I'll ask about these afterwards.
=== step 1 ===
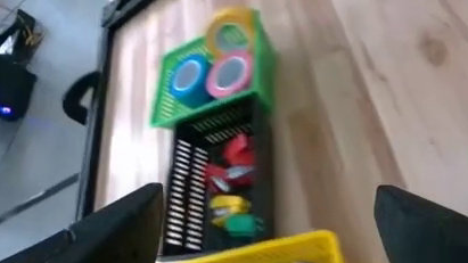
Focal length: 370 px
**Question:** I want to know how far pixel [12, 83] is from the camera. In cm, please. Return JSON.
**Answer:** {"estimate_cm": 320}

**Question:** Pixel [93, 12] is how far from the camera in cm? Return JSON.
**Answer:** {"estimate_cm": 320}

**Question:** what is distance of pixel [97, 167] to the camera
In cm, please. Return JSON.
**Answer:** {"estimate_cm": 58}

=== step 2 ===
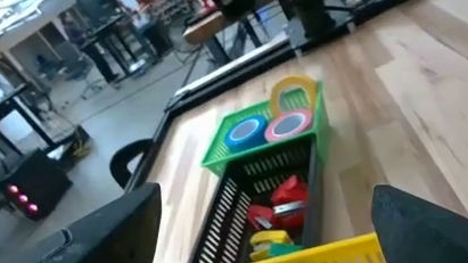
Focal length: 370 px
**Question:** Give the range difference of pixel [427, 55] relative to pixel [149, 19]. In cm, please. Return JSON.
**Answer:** {"estimate_cm": -395}

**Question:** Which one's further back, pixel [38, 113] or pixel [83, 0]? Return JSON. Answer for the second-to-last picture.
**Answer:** {"estimate": "pixel [83, 0]"}

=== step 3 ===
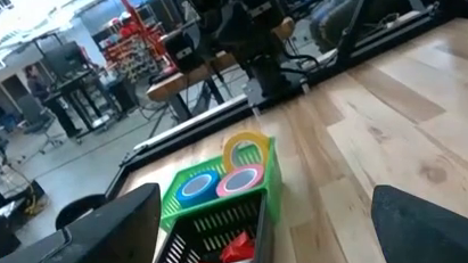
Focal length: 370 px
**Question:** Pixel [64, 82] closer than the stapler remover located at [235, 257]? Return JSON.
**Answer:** {"estimate": false}

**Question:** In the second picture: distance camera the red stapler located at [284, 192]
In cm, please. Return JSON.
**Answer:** {"estimate_cm": 37}

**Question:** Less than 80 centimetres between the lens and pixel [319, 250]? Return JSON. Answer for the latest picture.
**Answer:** {"estimate": true}

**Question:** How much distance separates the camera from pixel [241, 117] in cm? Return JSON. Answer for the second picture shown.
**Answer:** {"estimate_cm": 51}

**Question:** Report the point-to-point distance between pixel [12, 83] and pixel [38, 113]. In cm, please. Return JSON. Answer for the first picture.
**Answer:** {"estimate_cm": 49}

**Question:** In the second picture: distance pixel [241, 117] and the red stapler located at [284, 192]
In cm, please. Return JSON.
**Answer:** {"estimate_cm": 17}

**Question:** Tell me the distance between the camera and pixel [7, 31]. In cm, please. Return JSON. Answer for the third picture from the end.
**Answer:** {"estimate_cm": 381}

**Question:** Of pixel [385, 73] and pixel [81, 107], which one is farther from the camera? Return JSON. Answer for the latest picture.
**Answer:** {"estimate": "pixel [81, 107]"}

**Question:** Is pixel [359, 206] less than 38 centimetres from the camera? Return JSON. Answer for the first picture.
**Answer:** {"estimate": true}

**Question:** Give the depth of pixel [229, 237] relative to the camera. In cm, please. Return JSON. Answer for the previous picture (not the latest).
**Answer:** {"estimate_cm": 37}

